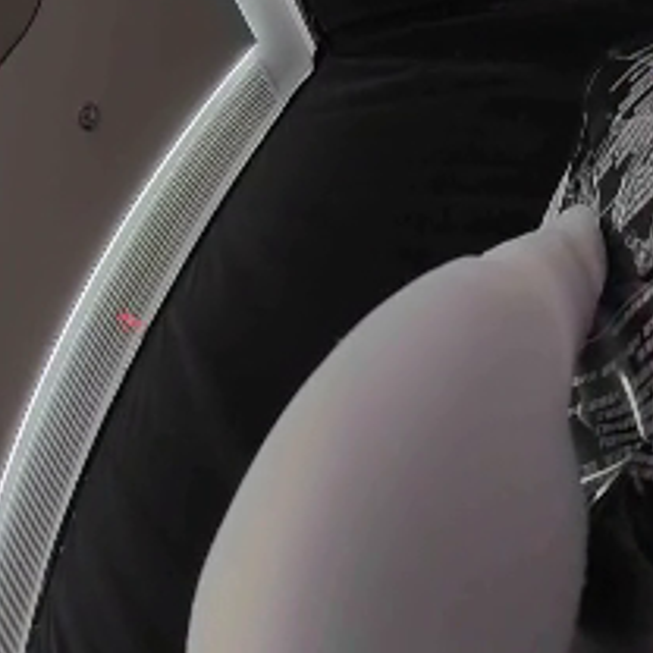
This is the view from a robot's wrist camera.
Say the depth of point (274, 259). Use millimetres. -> 1134 mm
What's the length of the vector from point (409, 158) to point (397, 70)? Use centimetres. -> 40.4 cm
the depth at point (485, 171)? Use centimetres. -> 84.5 cm
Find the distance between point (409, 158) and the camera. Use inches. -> 39.8 in
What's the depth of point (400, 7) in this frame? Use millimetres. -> 1277 mm
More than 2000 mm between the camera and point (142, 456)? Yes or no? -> no
